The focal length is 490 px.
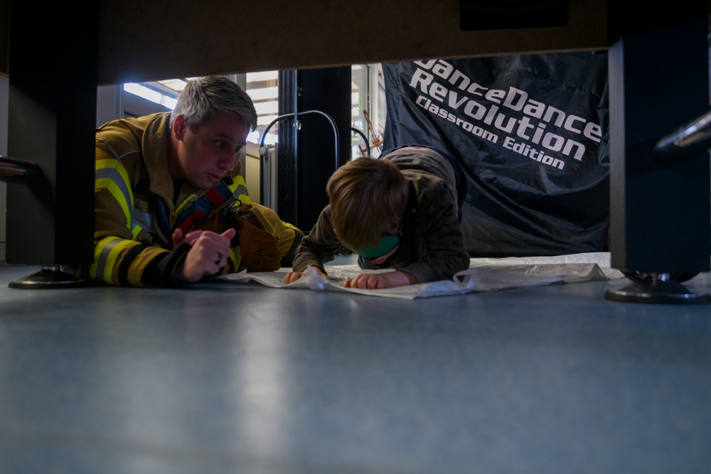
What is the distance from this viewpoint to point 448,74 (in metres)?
3.36

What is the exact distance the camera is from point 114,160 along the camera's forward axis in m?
1.24

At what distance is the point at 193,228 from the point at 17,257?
1.70 feet

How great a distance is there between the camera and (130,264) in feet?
3.67

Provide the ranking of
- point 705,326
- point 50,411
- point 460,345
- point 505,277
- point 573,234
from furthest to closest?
point 573,234
point 505,277
point 705,326
point 460,345
point 50,411

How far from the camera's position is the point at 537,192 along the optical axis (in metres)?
3.17

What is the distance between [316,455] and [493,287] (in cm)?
87

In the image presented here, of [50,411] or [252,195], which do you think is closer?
[50,411]

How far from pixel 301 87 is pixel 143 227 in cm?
199

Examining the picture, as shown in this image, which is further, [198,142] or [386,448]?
[198,142]

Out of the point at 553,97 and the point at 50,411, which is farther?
the point at 553,97

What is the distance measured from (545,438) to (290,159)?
116 inches

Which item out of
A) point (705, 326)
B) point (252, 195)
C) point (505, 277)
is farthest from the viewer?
point (252, 195)

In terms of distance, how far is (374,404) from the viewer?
1.15 feet

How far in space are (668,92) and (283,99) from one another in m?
2.61

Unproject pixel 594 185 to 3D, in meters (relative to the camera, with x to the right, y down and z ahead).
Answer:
(1.49, -0.32, 3.08)

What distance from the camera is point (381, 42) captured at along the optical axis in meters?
0.94

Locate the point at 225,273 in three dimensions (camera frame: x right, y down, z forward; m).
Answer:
(-0.39, 0.11, 1.48)

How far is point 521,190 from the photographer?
3201 mm

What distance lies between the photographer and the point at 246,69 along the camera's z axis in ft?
3.31

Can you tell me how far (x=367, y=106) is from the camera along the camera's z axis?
7320mm

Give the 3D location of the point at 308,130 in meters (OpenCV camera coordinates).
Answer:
(-0.31, -0.69, 3.19)

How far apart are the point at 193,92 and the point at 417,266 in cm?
82
